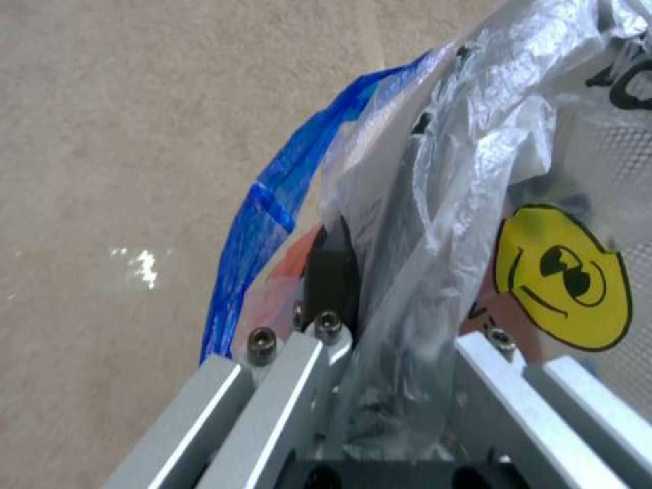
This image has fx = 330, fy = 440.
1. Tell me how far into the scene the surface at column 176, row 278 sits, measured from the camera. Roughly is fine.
~0.42 meters
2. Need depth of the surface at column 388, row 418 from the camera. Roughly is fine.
~0.10 meters
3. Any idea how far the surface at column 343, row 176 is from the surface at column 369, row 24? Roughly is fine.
~0.59 meters
